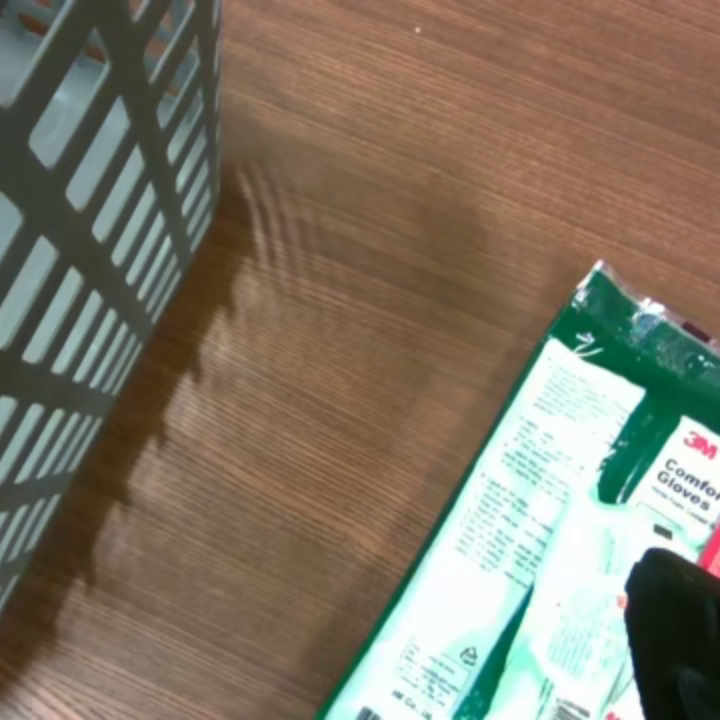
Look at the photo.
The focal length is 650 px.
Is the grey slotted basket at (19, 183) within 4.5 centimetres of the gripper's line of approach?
No
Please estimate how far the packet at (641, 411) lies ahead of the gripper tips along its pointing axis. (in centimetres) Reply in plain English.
Roughly 20.4 centimetres.
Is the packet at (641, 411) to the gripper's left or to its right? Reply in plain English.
My answer: right.
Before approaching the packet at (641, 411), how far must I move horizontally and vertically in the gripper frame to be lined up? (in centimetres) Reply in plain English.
It's 17.2 centimetres to the right and 8.9 centimetres down.
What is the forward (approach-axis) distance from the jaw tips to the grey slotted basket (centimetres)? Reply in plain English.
Something like 7.8 centimetres.
